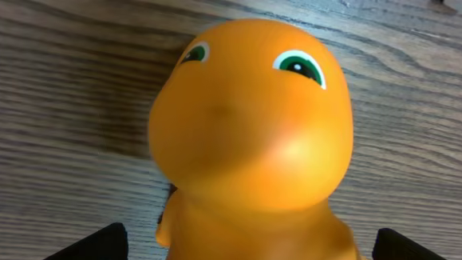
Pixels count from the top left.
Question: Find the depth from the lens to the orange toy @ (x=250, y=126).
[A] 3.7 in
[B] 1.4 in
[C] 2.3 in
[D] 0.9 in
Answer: [C]

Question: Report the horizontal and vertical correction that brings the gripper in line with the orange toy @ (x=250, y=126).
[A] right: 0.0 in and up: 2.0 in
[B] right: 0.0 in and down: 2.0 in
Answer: [A]

